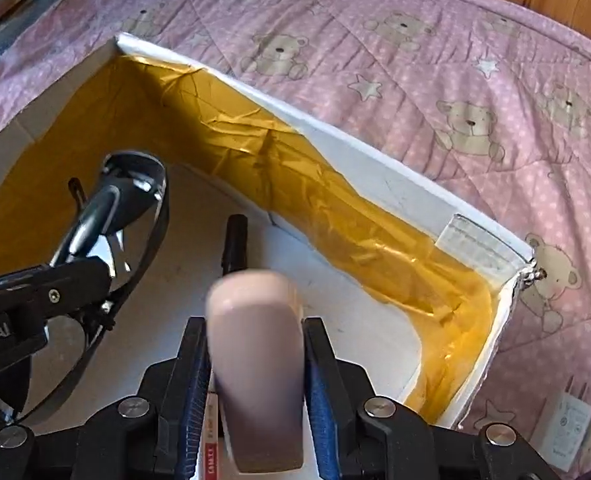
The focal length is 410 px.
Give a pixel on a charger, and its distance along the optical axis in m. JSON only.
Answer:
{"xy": [566, 427], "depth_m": 0.180}

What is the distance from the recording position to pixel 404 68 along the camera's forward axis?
327 mm

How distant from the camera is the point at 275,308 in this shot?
9.2 cm

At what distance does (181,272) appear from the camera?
0.251 m

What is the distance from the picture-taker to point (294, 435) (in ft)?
0.331

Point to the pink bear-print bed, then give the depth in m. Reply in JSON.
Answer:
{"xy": [519, 103], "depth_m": 0.302}

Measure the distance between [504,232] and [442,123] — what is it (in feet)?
0.655

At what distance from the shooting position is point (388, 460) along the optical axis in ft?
0.216

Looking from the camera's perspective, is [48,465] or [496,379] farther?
[496,379]

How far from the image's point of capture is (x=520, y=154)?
0.282 metres

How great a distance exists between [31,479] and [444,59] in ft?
1.299

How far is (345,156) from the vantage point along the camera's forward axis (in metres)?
0.151

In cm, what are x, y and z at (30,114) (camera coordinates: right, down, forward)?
(-13.6, -6.5, 17.1)

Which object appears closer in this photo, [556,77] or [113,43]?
[113,43]

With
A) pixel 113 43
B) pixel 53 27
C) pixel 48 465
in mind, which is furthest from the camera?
pixel 53 27

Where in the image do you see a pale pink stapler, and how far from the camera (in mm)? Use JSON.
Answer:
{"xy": [255, 368], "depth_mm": 93}

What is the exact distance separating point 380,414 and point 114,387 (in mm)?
197

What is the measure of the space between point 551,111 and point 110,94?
0.353 metres

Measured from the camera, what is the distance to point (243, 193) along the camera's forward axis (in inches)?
9.86

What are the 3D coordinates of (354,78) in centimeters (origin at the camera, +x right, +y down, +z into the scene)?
(5.2, -13.5, 32.3)
